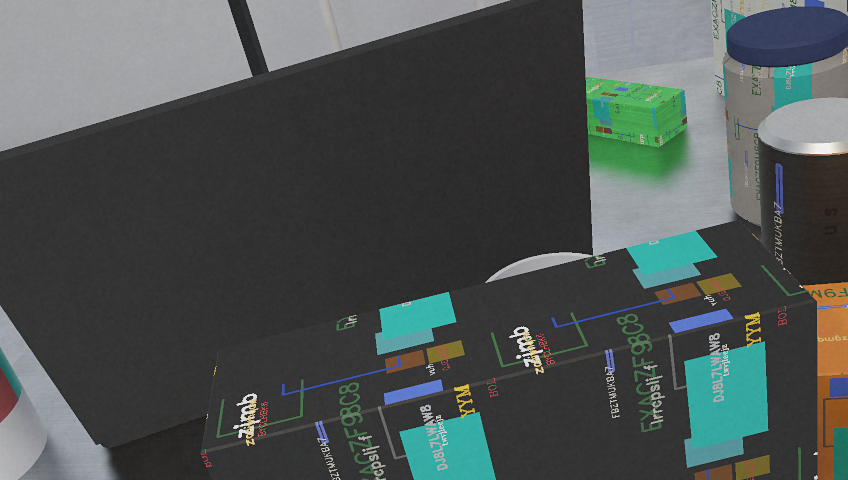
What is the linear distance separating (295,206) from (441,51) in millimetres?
118

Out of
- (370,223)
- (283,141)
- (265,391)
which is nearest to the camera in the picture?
(265,391)

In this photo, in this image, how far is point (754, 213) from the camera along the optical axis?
0.608 m

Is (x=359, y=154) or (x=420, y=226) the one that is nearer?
(x=359, y=154)

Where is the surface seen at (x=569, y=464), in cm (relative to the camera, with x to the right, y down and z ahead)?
(5.1, 7.9, 30.8)

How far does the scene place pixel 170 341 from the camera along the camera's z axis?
52.1 centimetres

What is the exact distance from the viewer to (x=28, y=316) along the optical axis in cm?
48.0

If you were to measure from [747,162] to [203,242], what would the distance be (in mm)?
361

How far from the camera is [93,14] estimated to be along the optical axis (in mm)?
3676

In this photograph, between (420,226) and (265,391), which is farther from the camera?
(420,226)

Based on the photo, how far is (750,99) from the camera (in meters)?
0.566

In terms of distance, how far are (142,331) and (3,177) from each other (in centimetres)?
12.5

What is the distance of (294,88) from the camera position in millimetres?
444

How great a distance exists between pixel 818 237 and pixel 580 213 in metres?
0.143

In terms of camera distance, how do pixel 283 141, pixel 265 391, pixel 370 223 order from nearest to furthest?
1. pixel 265 391
2. pixel 283 141
3. pixel 370 223

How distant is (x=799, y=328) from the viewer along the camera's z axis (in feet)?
0.955

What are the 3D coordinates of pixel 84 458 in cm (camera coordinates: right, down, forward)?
(-21.6, 13.9, 55.8)

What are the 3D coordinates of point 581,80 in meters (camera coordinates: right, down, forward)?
(0.089, -0.090, 0.495)

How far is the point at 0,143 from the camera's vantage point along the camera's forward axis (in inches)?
153.46

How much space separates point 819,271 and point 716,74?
1.252ft

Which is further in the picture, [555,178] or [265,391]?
[555,178]

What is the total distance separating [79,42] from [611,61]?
2.631 metres

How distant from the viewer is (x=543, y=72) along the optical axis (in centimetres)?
48.4
